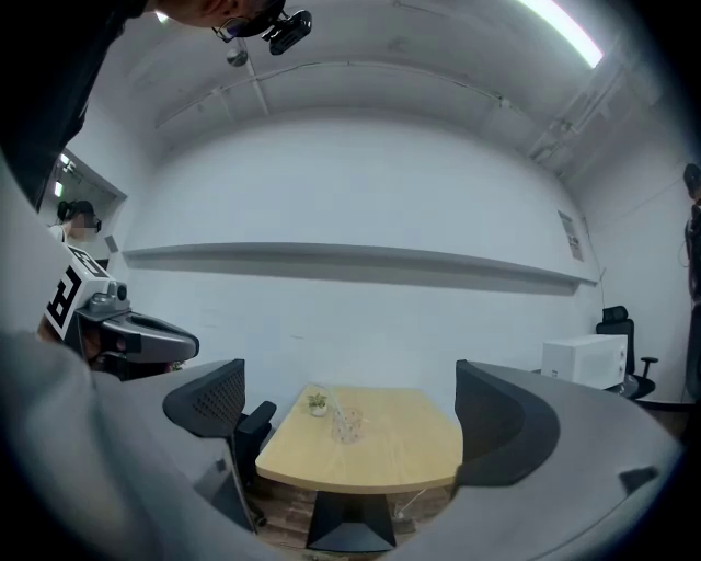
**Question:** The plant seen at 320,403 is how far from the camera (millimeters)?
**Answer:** It's roughly 499 mm from the lens.

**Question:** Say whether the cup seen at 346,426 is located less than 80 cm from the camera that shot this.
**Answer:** yes

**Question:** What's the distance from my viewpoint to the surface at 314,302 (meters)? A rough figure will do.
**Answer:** It's 0.91 m away.

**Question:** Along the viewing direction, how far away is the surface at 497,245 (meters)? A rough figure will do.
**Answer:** Depth: 0.80 m.

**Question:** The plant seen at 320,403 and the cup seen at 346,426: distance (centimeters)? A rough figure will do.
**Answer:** Somewhere around 13 cm.

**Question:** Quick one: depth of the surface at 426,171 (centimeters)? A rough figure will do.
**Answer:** Somewhere near 93 cm.

